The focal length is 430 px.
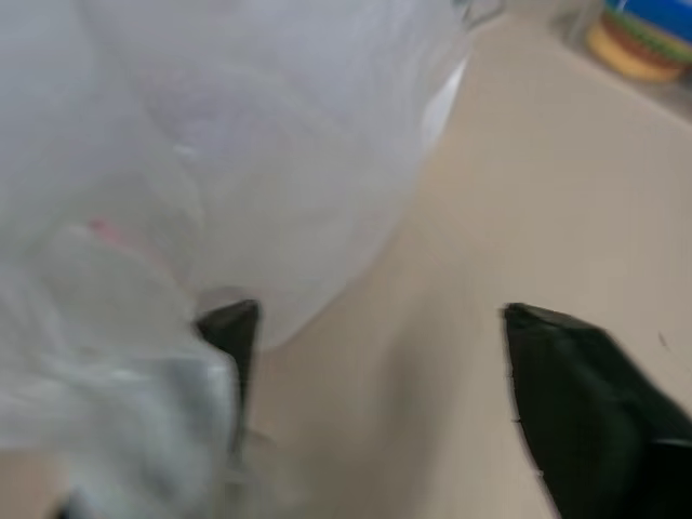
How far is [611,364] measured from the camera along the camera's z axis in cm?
6.6

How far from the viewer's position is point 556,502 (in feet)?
0.244

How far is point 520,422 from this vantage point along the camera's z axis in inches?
3.54

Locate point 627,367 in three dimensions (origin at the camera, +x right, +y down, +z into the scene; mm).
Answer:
(45, 17, 66)

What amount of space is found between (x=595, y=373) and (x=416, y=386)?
0.339 feet

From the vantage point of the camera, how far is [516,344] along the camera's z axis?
0.304 ft

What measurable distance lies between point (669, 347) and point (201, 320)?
0.218 metres

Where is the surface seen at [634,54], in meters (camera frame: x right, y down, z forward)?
(0.248, -0.172, 0.355)

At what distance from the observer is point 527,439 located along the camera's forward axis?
0.283 feet

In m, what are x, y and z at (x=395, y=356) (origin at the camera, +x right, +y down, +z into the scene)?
(0.022, 0.039, 0.169)

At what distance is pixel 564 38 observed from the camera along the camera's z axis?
36.0cm

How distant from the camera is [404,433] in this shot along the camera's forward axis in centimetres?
15.3

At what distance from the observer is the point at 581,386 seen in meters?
0.065

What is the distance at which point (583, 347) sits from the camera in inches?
2.78
